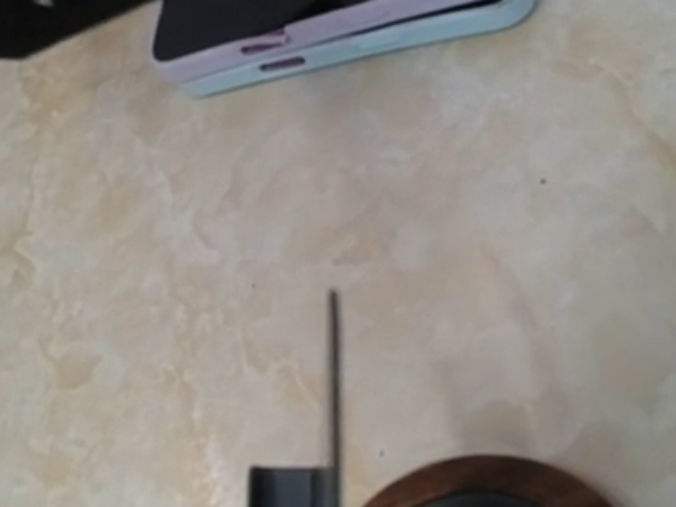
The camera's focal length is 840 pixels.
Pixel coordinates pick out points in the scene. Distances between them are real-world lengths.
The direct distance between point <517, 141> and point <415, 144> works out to 36 millimetres.
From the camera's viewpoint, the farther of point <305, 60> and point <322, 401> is point <305, 60>.
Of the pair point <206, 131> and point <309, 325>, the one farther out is point <206, 131>.
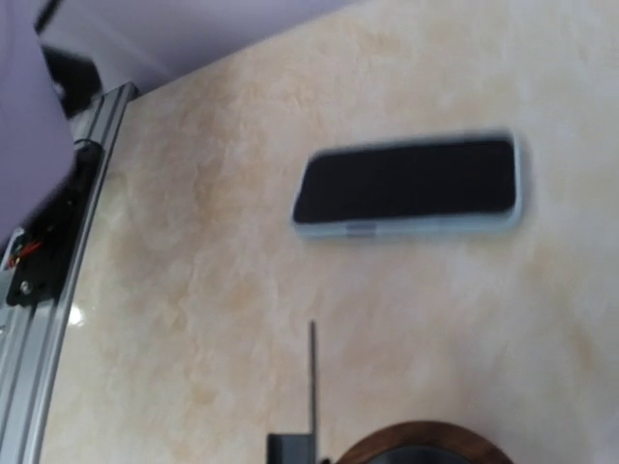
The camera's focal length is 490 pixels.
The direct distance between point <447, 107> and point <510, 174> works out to 93 millimetres.
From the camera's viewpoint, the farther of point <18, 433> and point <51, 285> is point <51, 285>.
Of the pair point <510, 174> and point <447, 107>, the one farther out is point <447, 107>.
